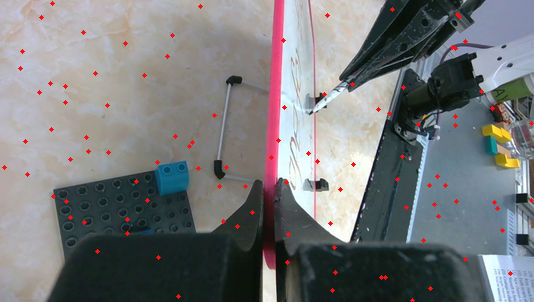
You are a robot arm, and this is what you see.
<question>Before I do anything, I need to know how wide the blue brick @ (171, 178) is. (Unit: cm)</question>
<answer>3.4</answer>
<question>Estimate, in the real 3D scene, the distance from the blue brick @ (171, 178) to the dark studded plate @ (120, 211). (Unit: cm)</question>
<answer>6.3</answer>
